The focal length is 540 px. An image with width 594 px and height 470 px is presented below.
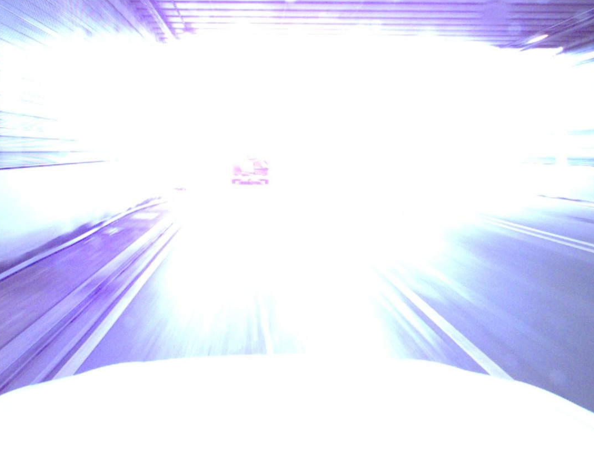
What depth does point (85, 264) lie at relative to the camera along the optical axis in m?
7.22

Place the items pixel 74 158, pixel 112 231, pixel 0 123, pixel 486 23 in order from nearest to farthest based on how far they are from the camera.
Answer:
pixel 0 123, pixel 74 158, pixel 112 231, pixel 486 23

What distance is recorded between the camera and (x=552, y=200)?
16574 mm

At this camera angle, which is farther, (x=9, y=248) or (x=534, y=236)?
(x=534, y=236)

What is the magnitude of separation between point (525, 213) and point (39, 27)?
36.9 ft

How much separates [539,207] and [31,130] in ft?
40.5

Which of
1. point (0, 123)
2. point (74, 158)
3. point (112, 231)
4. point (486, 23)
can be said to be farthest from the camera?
point (486, 23)

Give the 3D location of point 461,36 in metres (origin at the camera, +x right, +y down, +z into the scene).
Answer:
(5.44, -6.64, 17.77)

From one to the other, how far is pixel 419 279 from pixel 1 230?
5.15m

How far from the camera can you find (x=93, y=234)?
9691mm

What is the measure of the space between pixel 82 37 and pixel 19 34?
278 centimetres

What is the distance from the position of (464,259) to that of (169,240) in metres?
4.78

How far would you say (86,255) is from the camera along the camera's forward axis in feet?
25.8

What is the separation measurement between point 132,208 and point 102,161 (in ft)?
9.48

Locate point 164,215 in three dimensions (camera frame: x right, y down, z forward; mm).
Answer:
(-3160, -488, 12453)

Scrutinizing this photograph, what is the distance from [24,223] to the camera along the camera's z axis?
23.6ft

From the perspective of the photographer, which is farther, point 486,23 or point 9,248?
point 486,23

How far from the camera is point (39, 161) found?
7.64m

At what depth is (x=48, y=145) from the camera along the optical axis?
798cm

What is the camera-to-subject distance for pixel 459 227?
10896 millimetres

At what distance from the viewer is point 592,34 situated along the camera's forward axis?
17872 mm

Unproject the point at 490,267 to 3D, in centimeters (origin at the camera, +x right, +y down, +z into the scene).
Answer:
(244, 35, 727)

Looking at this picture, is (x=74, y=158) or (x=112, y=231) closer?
(x=74, y=158)
